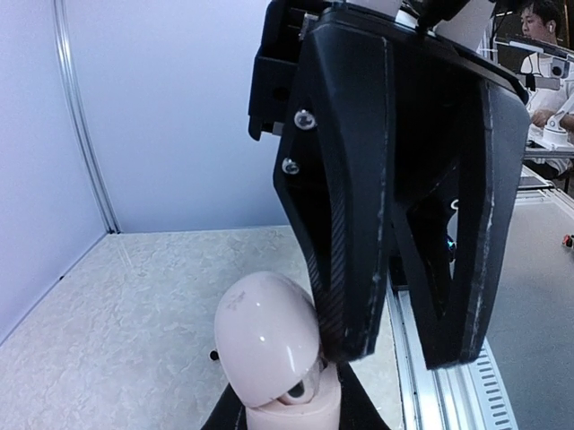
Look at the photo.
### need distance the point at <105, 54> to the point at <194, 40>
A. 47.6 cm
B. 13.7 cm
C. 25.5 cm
C. 25.5 cm

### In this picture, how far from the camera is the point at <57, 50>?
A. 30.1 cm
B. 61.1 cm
B. 61.1 cm

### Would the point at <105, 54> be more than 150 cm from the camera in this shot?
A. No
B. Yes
A. No

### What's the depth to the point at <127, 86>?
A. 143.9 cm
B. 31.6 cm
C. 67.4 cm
C. 67.4 cm

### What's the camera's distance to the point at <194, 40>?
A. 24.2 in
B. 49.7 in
A. 24.2 in

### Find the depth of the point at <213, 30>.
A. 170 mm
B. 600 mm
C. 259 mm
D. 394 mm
B. 600 mm

